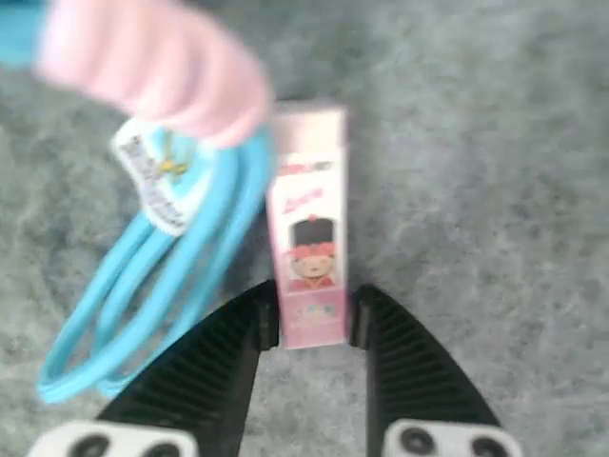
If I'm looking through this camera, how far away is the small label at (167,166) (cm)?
10.2 cm
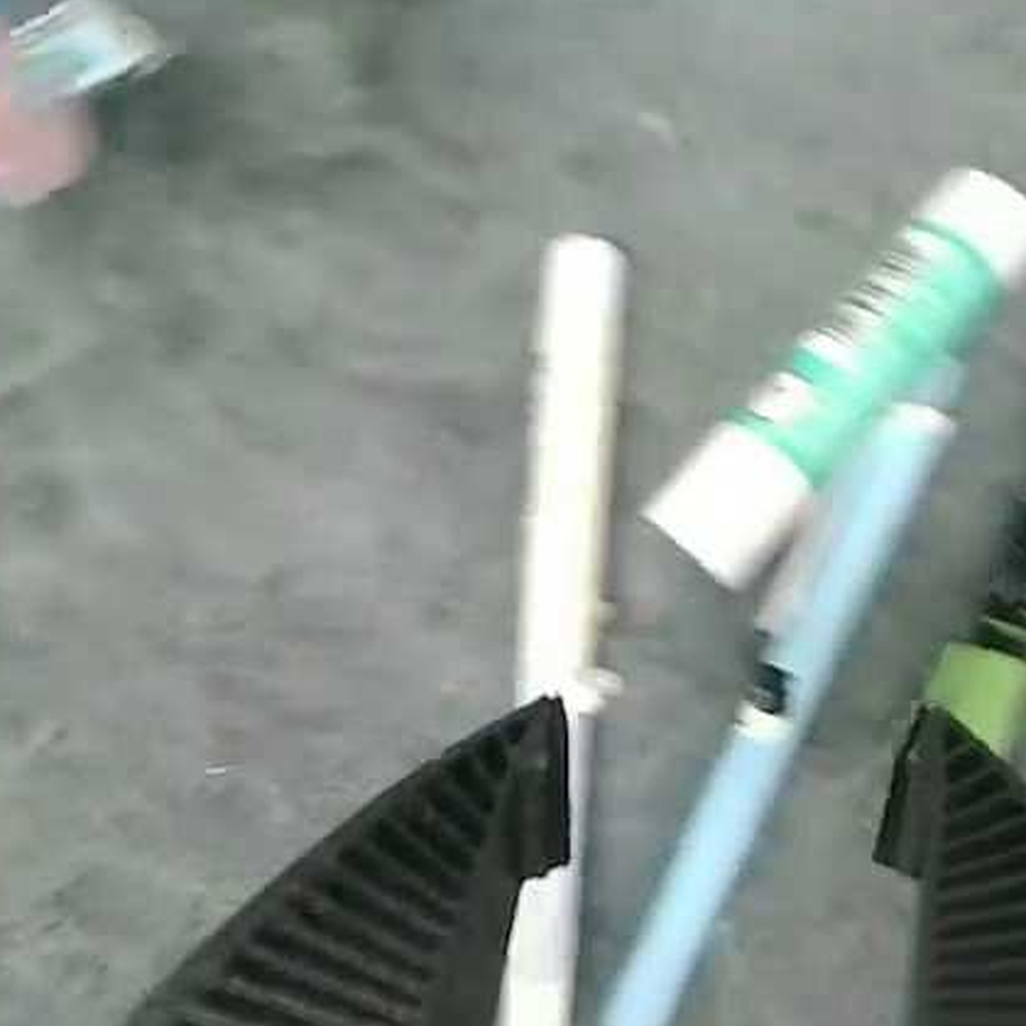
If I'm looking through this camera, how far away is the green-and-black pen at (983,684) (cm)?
19.8 cm
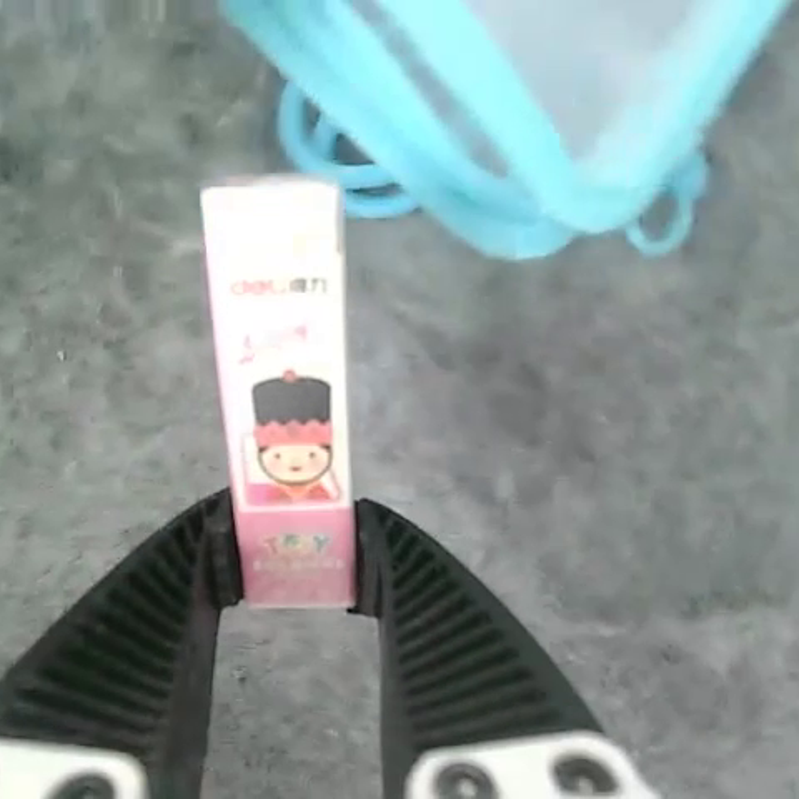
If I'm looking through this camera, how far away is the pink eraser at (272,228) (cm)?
10.5 cm
